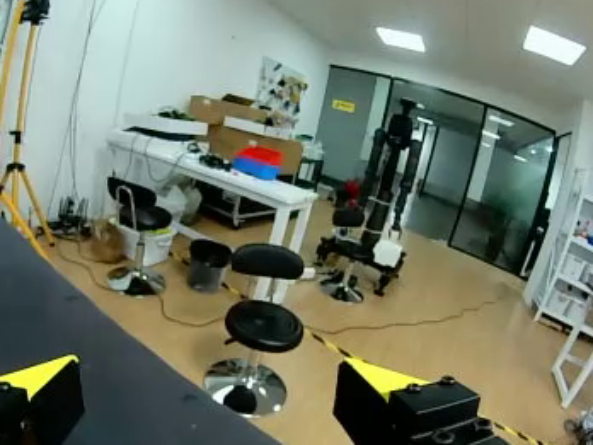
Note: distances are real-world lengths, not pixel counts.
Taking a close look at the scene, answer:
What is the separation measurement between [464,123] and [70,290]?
181.15 inches

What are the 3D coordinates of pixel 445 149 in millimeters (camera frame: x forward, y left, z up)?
(4275, -1944, 943)

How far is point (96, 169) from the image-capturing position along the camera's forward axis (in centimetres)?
232.9

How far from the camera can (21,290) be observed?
1.579 ft

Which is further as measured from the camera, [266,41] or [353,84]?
[353,84]

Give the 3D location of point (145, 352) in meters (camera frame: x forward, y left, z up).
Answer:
(0.460, 0.213, -0.188)

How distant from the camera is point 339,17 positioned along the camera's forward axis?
130.88 inches

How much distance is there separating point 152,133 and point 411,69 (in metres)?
3.586

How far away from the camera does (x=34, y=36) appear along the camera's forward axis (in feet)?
4.616

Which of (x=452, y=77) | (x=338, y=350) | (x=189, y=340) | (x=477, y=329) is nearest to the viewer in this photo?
(x=189, y=340)

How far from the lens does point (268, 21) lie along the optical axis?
10.945ft

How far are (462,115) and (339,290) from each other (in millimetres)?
3042

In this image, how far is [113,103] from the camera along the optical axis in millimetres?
2249

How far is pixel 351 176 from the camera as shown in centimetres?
490.1

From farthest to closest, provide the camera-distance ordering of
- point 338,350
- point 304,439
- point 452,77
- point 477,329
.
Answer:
point 452,77 → point 477,329 → point 338,350 → point 304,439

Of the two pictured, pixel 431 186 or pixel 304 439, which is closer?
pixel 304 439

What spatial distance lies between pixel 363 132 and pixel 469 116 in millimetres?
1468

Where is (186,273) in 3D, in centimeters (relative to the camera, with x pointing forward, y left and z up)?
(217.2, 68.9, -32.2)

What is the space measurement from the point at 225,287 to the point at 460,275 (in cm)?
264.7

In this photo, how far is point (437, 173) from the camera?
4.384 metres

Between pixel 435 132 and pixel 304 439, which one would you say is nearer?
pixel 304 439

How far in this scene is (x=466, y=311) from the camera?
2.740 meters

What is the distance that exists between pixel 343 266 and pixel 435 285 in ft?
3.074
